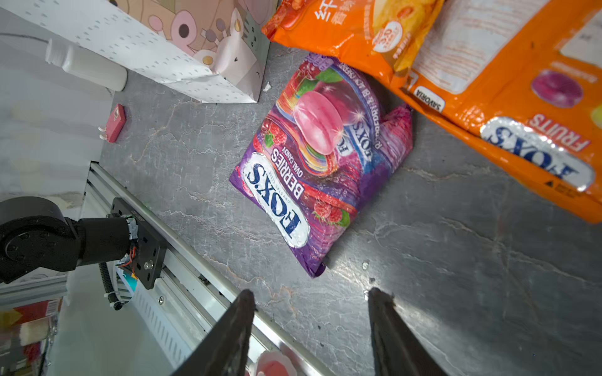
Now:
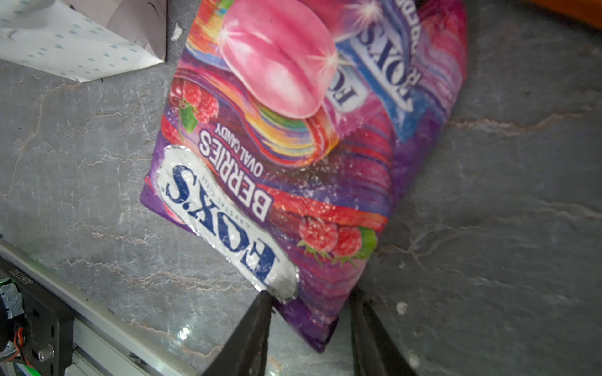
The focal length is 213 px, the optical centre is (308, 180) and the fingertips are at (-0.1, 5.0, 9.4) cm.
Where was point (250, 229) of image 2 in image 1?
[289, 203]
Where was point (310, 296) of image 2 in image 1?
[313, 241]
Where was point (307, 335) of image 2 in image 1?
[311, 263]
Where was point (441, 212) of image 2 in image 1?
[393, 215]
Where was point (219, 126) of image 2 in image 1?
[285, 148]
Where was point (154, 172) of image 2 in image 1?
[243, 164]
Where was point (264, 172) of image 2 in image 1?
[303, 175]
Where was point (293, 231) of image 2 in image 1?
[311, 206]
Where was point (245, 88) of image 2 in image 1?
[302, 134]
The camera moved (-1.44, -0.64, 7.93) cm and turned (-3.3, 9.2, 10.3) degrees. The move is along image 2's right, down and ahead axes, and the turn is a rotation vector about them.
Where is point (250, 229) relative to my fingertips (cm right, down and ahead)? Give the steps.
Match in image 1: (289, 203)
Lens distortion: small
With the camera's turn undone = (289, 203) rotated by (3.3, -9.2, -10.3) degrees = (258, 197)
Shift in y = 197 - 229 = -32 px
Pixels from centre = 197 - 180 = 17 px
Depth = (focal length * move down - pixels from centre * move ahead) / shift = (213 * (-0.64) - 17 * 7.93) / (-32) = (-136.32 - 134.81) / (-32) = -271.13 / (-32) = 8.5 cm
Right of the camera = (x - centre x) * depth / focal length = (250 - 308) * 8.5 / 213 = -2.3 cm
Down from the camera = (y - centre y) * depth / focal length = (229 - 180) * 8.5 / 213 = 2.0 cm
From the fingertips = (right, down, depth) - fingertips = (-2.3, 2.0, 8.5) - (-0.1, 5.0, 9.4) = (-2.2, -3.0, -0.9) cm
Between the fingers? no
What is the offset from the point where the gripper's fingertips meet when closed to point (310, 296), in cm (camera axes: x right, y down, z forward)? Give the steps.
Match in image 1: (313, 241)
Lens distortion: small
With the camera's turn undone = (313, 241) rotated by (3.3, -9.2, -10.3) degrees = (289, 229)
Shift in y = 229 - 296 = -67 px
Pixels from centre = 229 - 180 = 49 px
Depth = (focal length * move down - pixels from centre * move ahead) / shift = (213 * (-0.64) - 49 * 7.93) / (-67) = (-136.32 - 388.57) / (-67) = -524.89 / (-67) = 7.8 cm
Right of the camera ~ 0.1 cm
Down from the camera ~ 4.0 cm
From the fingertips = (right, down, depth) - fingertips = (0.1, 4.0, 7.8) - (-0.1, 5.0, 9.4) = (0.2, -1.0, -1.6) cm
Between the fingers? maybe
